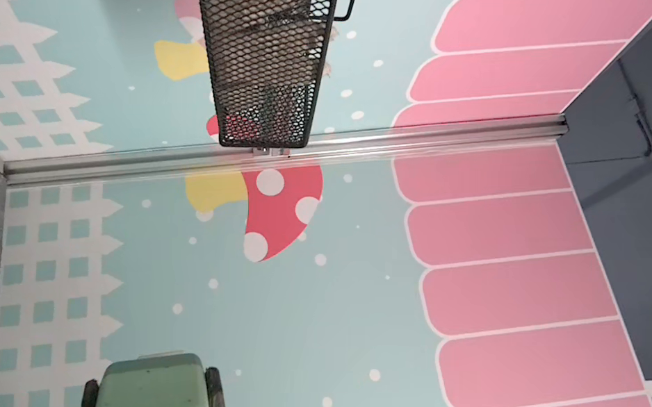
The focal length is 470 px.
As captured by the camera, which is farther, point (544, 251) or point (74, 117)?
point (544, 251)

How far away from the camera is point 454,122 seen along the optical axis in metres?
0.851

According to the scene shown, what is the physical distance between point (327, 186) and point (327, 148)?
6.0 cm

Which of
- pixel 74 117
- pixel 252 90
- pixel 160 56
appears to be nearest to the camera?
pixel 252 90

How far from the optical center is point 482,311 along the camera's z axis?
2.479 ft

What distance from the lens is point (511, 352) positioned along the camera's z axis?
739 mm

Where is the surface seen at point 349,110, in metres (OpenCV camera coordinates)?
(0.032, -0.139, 0.759)

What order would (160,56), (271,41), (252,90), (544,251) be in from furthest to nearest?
1. (544,251)
2. (160,56)
3. (252,90)
4. (271,41)

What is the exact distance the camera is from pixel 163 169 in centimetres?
74.8

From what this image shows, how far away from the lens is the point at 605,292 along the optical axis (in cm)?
79.9

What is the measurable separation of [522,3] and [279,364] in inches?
21.76

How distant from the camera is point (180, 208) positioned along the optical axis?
745 mm

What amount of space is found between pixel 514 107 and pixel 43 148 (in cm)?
77.5

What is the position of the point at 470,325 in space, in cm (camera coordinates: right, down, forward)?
(21.6, 17.6, 74.5)

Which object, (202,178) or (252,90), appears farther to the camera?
(202,178)

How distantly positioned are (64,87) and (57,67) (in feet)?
0.129

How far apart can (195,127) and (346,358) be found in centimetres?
40.4

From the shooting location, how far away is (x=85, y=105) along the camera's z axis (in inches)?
24.15

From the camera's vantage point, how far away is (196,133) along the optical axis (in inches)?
28.60

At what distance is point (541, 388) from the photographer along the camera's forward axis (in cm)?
72.5

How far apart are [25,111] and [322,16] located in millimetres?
514

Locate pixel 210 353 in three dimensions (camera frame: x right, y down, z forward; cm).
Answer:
(-17.3, 20.8, 66.9)

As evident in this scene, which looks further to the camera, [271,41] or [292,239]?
[292,239]
